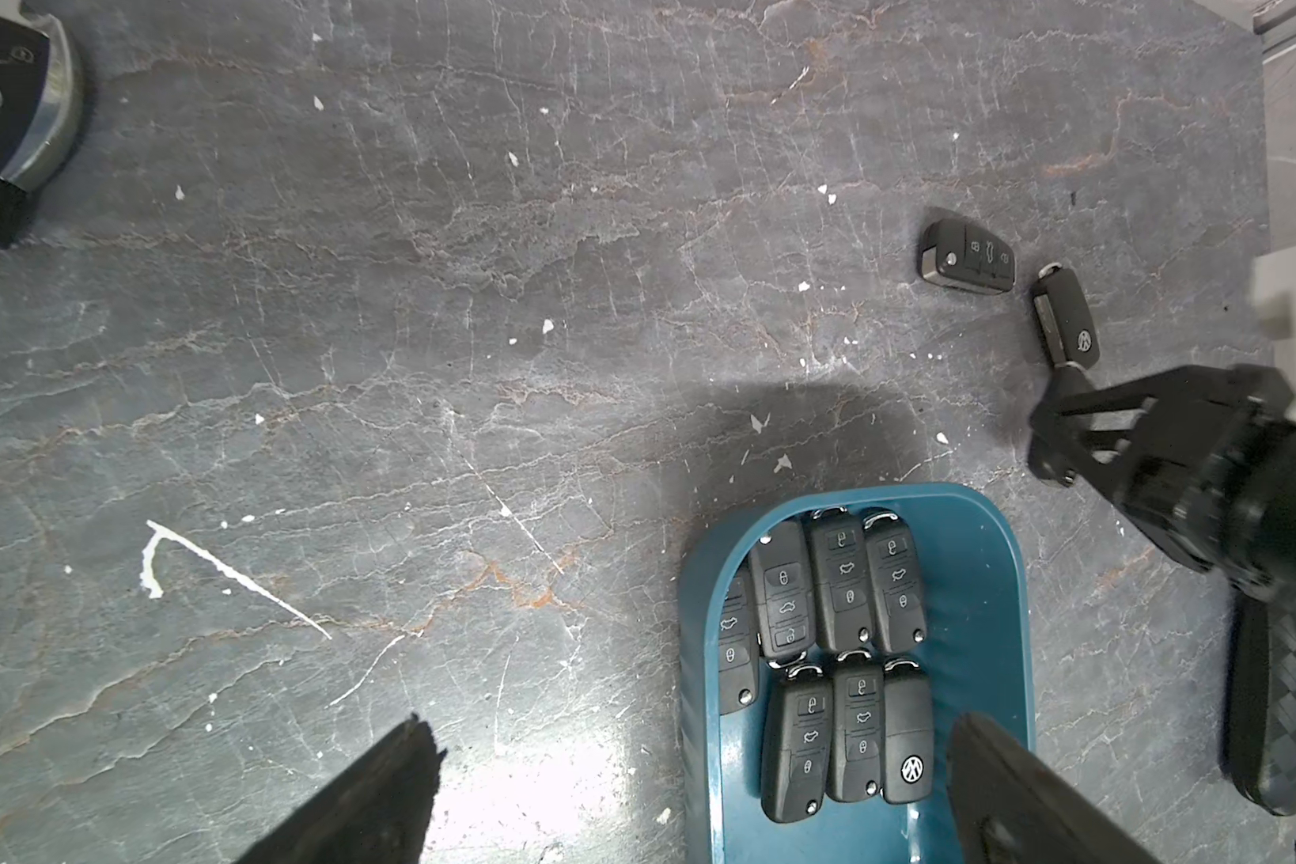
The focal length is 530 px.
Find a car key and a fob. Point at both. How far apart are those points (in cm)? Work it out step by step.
Car key: at (854, 782), depth ≈ 26.7 cm
Fob: at (796, 737), depth ≈ 25.4 cm
Gap in the image plane ≈ 4.2 cm
Depth gap = 26.7 − 25.4 = 1.3 cm
Distance = √(gap in the image plane² + depth gap²) = √(4.2² + 1.3²) = 4.4 cm
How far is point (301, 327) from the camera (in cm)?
20.3
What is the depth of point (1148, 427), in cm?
23.2
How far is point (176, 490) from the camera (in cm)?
18.9
